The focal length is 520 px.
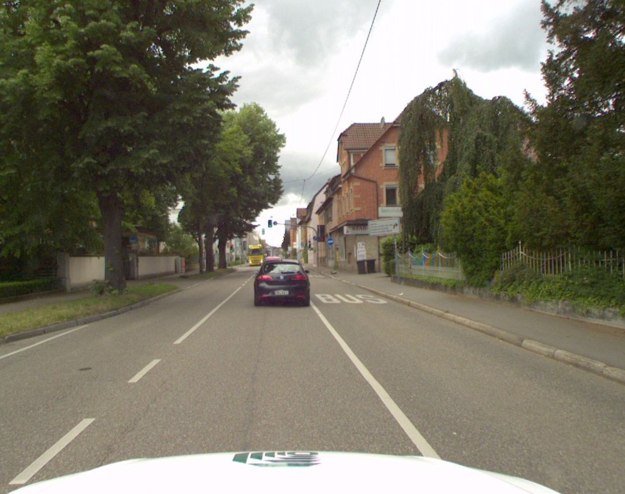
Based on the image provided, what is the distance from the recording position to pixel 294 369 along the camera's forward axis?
274 inches

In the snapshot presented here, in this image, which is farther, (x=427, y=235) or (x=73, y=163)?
(x=427, y=235)

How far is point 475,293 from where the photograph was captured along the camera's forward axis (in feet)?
54.6

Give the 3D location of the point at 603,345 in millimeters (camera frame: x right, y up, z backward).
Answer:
(4278, -1448, -8192)

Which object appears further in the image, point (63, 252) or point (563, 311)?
point (63, 252)

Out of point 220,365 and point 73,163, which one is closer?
point 220,365

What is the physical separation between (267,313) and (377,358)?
6227mm

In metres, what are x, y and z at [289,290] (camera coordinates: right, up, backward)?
(-0.74, -1.28, -15.28)

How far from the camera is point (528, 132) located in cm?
1188

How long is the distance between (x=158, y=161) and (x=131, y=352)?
27.4 ft

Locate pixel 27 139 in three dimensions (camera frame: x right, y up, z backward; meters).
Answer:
(-10.07, 3.73, -17.58)

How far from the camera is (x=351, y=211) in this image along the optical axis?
42059mm

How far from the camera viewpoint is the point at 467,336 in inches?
395

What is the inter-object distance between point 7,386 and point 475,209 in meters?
12.9

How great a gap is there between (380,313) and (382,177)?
1073 inches

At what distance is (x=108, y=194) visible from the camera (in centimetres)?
1620

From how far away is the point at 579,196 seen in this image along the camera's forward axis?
10492 millimetres

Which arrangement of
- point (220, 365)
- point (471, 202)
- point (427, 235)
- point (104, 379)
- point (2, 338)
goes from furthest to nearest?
point (427, 235), point (471, 202), point (2, 338), point (220, 365), point (104, 379)

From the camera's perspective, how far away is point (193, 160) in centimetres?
1788

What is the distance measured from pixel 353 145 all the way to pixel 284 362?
37226 mm

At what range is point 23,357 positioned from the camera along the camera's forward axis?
8631 mm

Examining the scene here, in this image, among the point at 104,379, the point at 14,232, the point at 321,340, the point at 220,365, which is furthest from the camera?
the point at 14,232

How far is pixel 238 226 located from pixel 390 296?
39.4 meters
